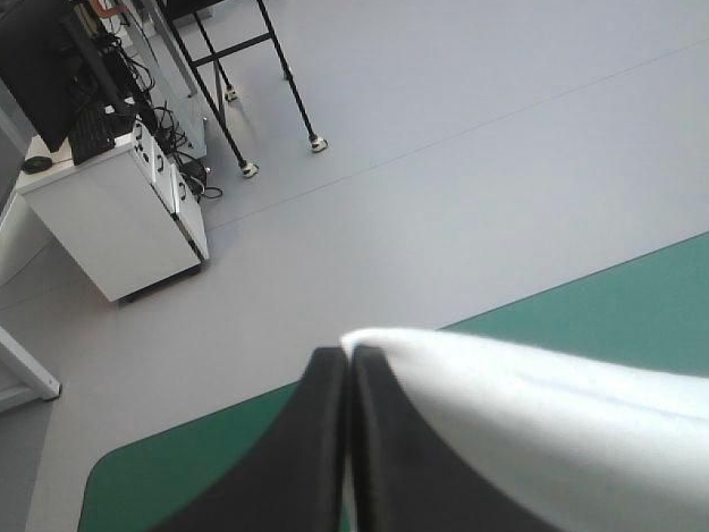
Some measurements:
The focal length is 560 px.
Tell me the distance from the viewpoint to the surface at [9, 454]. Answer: about 190.6 centimeters
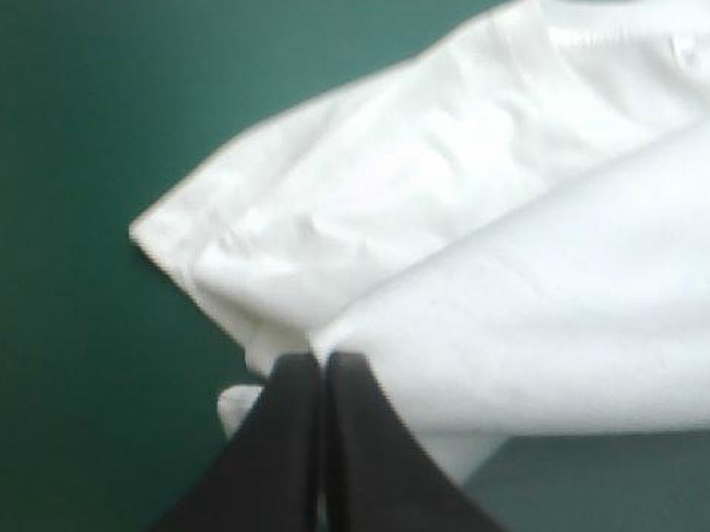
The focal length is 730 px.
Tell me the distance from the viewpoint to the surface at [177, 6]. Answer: about 37.0 centimeters
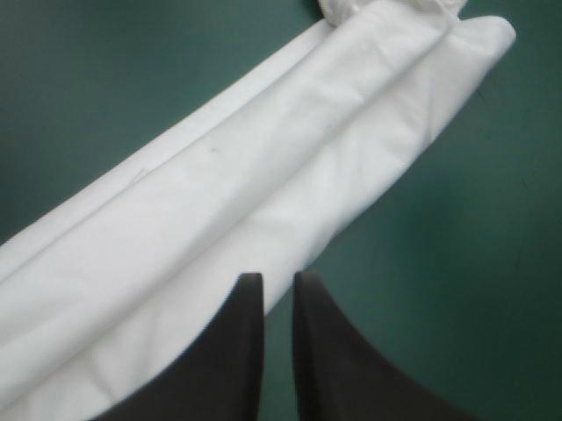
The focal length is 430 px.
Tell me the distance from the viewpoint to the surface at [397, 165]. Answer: about 31.9 centimeters
